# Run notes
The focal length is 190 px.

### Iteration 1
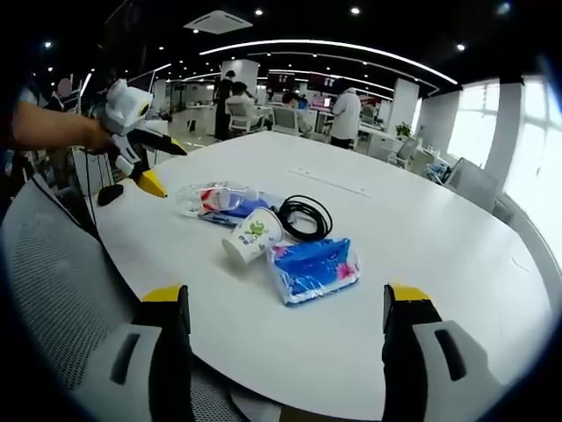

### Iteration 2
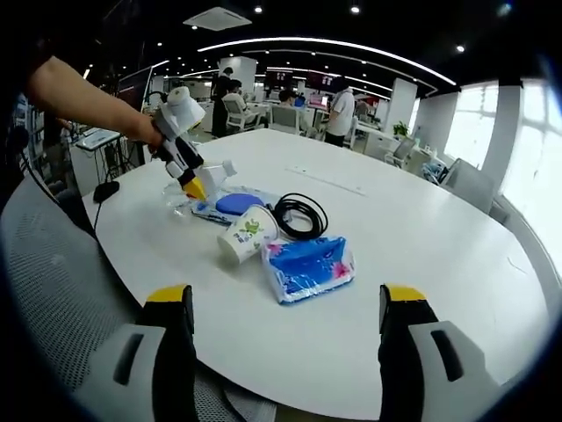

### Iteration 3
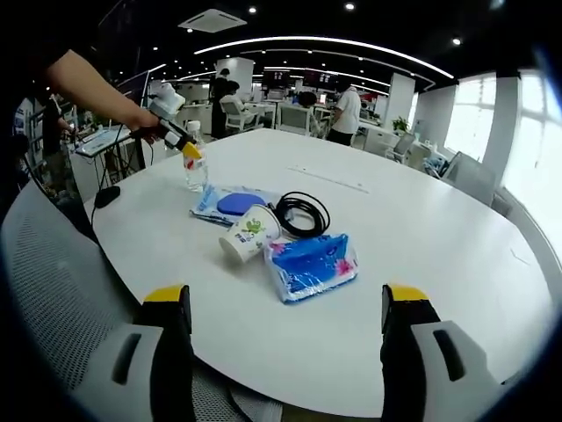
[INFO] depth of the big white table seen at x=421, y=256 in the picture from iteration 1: 0.33 m
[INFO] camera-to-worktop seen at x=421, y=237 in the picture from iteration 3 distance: 0.38 m
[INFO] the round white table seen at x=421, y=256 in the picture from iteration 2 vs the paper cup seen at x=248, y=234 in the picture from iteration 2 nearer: the paper cup
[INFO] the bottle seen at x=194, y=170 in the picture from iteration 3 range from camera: 0.41 m
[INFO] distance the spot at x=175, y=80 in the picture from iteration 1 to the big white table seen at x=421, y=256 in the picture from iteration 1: 7.13 m
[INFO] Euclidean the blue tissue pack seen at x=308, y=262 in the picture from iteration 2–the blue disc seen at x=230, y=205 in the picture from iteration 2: 0.21 m
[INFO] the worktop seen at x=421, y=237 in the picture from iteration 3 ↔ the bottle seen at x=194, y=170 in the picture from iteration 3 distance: 0.60 m
